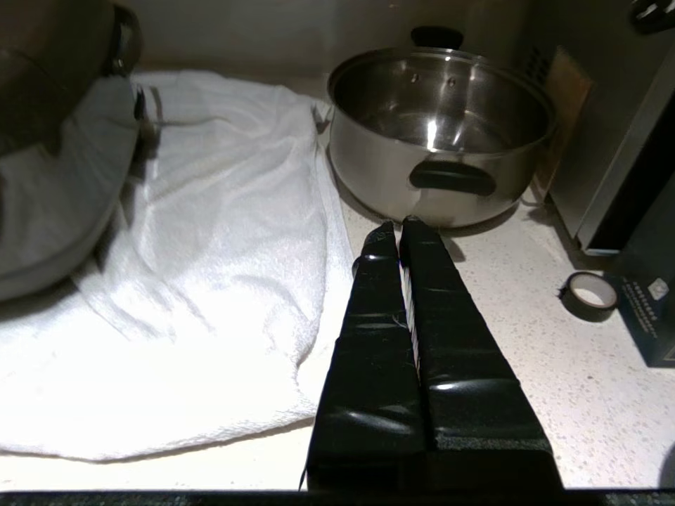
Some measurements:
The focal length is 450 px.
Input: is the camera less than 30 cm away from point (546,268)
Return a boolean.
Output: False
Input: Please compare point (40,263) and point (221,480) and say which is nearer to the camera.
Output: point (221,480)
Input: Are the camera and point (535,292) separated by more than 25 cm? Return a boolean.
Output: True
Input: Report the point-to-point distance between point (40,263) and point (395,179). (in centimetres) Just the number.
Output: 30.2
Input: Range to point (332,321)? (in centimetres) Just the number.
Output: 38.9
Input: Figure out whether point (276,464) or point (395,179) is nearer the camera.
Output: point (276,464)
